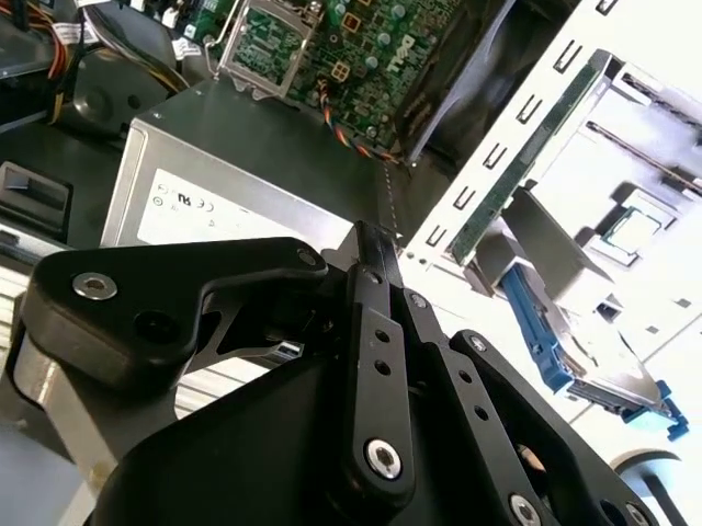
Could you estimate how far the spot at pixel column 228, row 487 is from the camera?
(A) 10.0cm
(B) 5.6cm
B
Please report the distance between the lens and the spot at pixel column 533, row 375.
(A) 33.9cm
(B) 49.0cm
B
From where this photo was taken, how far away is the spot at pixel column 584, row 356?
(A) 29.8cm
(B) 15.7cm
A
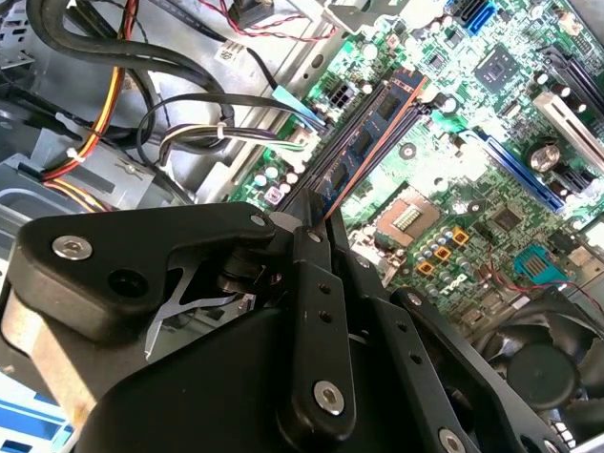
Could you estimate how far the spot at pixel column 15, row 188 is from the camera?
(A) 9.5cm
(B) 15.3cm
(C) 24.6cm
C
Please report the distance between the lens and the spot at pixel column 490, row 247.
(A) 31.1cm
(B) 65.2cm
A
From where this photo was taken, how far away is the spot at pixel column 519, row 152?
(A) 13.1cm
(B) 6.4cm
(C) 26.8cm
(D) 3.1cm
C
